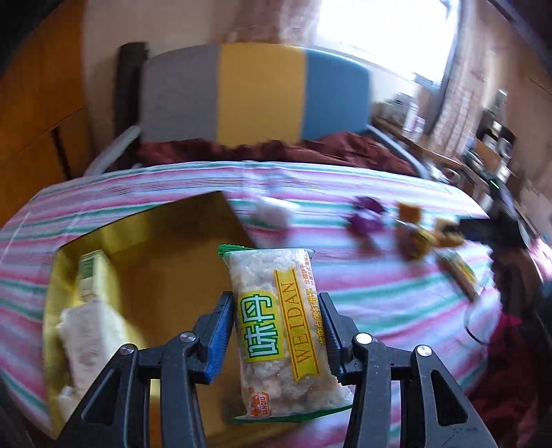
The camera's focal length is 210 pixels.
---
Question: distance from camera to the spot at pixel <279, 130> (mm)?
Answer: 861 mm

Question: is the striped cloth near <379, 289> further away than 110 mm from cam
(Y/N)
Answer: Y

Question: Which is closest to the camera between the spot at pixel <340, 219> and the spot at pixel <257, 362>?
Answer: the spot at pixel <257, 362>

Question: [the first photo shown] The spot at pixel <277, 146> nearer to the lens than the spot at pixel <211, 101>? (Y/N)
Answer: Y

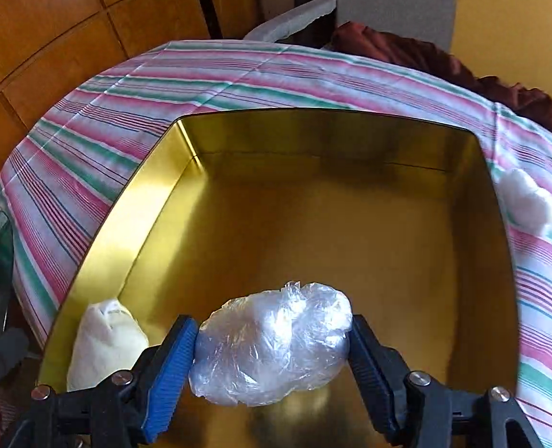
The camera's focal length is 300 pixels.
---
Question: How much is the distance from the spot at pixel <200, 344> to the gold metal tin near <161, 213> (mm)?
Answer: 185 mm

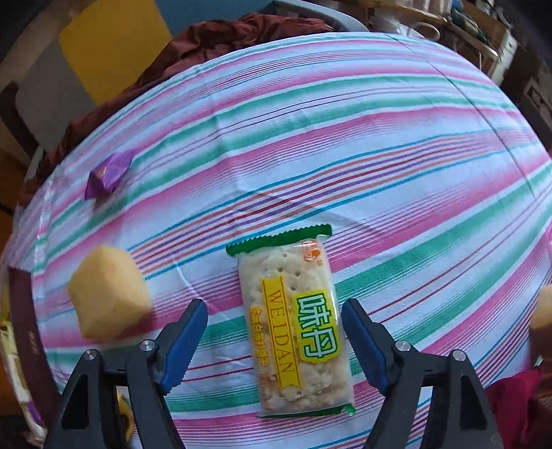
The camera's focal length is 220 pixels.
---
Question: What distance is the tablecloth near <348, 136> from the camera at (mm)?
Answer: 155 mm

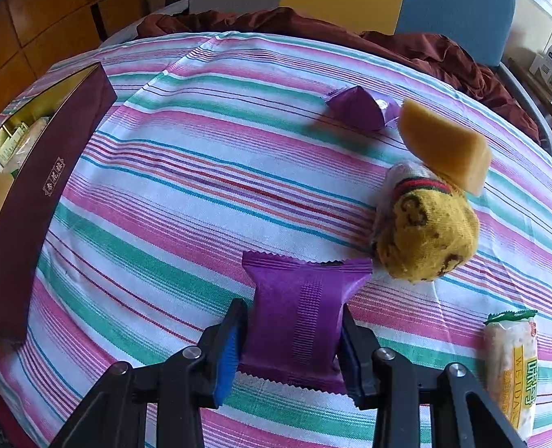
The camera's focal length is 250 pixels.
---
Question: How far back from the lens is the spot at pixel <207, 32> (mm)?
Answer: 303 mm

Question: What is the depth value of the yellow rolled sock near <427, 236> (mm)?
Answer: 94 mm

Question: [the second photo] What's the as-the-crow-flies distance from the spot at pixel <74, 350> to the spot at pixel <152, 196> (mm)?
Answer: 149 mm

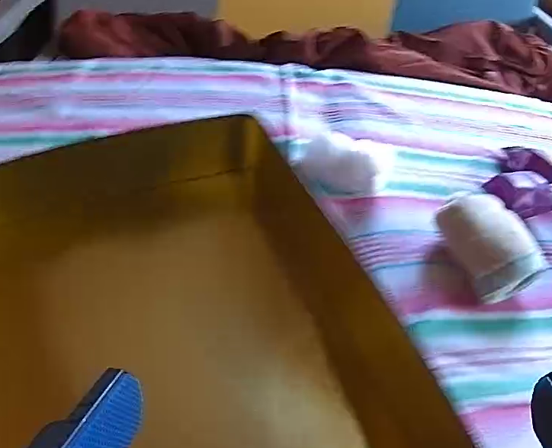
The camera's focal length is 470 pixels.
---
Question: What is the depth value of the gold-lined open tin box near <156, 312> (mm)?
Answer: 266 mm

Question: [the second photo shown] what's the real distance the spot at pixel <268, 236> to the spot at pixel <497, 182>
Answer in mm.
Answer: 223 mm

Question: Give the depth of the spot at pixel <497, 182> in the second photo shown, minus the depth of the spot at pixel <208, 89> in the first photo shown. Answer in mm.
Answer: -474 mm

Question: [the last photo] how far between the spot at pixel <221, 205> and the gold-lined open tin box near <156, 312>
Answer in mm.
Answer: 98 mm

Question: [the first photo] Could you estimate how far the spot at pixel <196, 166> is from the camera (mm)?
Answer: 417 mm

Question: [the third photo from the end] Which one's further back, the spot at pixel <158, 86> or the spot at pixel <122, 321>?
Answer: the spot at pixel <158, 86>

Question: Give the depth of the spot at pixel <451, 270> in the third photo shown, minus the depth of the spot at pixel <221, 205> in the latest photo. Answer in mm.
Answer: -224 mm

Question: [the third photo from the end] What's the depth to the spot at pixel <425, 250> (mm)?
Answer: 116 mm

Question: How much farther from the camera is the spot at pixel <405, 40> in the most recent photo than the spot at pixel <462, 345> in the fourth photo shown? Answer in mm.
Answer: 579 mm

